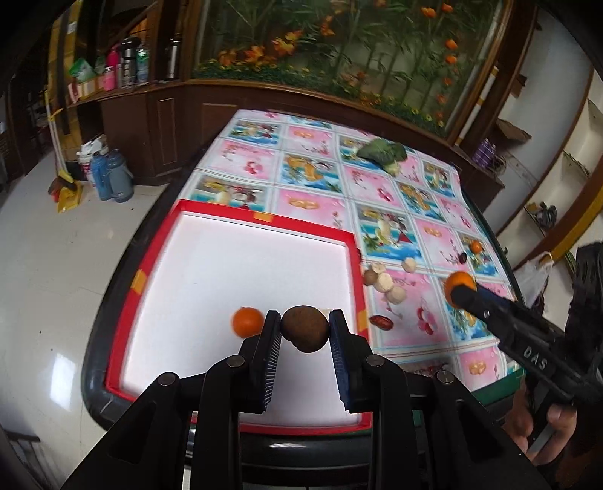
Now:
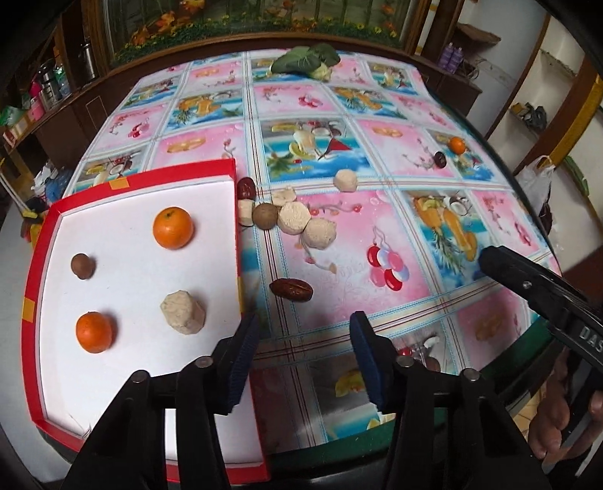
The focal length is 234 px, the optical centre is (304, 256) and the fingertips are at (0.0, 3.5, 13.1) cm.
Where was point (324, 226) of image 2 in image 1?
[401, 292]
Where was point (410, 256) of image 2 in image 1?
[438, 317]
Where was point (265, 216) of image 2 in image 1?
[371, 278]
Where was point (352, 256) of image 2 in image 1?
[410, 311]
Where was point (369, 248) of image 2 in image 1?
[418, 309]
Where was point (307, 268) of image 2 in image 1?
[387, 313]
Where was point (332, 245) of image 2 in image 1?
[401, 303]
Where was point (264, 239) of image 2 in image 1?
[366, 291]
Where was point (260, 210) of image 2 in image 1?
[368, 273]
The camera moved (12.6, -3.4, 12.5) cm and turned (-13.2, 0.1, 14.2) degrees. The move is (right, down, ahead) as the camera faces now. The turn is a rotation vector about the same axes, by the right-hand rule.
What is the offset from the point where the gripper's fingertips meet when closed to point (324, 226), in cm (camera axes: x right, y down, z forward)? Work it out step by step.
Same point in image 1: (401, 292)
Lens distortion: too large to triangulate
Depth ≈ 20.3 cm
Right of the camera = (x − centre x) × depth ÷ focal length = (324 − 304) × 20.3 ÷ 234 = 1.7 cm
Down from the camera = (y − centre y) × depth ÷ focal length = (226 − 256) × 20.3 ÷ 234 = -2.6 cm
From the fingertips = (right, down, depth) − fingertips = (1.7, -2.6, 20.3) − (0.0, 3.5, 13.1) = (1.7, -6.1, 7.2) cm
Is that point where the fingertips would close? no
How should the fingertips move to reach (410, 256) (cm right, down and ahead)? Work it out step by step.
Same point in image 1: (438, 317)
Lens distortion: too large to triangulate
Depth ≈ 21.8 cm
Right of the camera ≈ 10.6 cm
Down from the camera ≈ -0.1 cm
From the fingertips = (right, down, depth) − fingertips = (10.6, -0.1, 21.8) − (0.0, 3.5, 13.1) = (10.6, -3.6, 8.7) cm
Is that point where the fingertips would close? no
